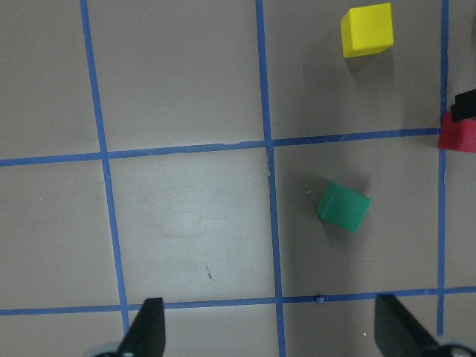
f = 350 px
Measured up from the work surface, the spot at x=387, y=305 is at three hundred seventy-three millimetres.
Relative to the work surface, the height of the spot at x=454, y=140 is thirty-five millimetres.
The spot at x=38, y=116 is zero millimetres above the work surface.
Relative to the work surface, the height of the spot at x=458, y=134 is forty-one millimetres.
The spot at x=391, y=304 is three hundred seventy-two millimetres above the work surface.
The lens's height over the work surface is four hundred ninety-two millimetres.
